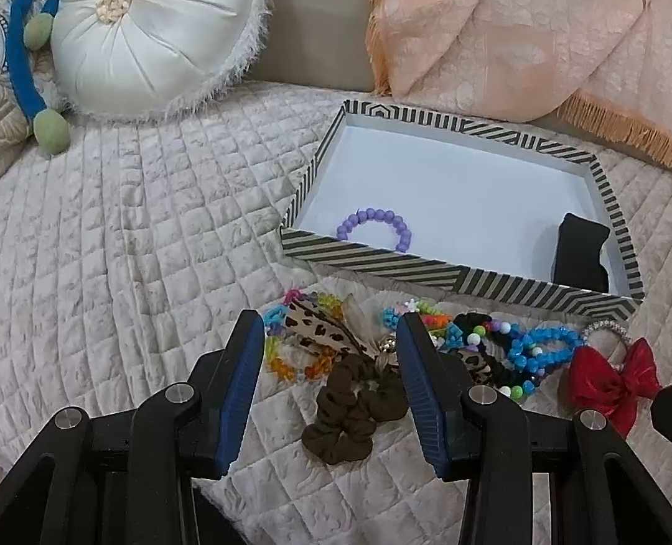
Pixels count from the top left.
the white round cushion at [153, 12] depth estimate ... 38.4 cm
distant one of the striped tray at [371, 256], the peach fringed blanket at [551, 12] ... The peach fringed blanket
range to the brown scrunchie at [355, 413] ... 22.6 cm
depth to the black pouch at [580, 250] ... 29.5 cm
